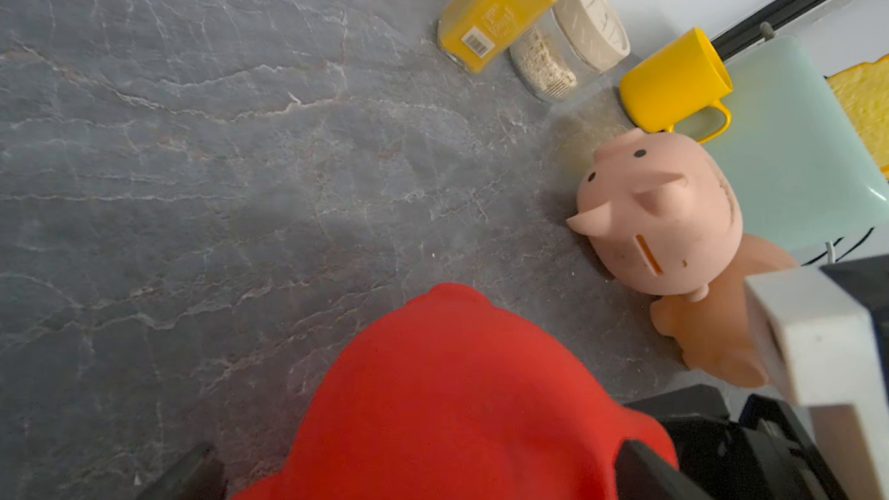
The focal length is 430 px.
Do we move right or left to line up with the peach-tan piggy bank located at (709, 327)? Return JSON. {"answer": "right"}
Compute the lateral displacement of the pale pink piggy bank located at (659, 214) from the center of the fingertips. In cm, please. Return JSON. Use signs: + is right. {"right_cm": 15.8}
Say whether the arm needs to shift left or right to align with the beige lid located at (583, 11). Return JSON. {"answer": "right"}
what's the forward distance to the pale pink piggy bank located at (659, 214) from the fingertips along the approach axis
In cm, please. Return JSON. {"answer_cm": 18.4}
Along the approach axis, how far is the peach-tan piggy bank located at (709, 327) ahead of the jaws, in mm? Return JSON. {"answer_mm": 188}
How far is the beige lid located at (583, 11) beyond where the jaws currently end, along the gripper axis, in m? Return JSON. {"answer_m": 0.297}
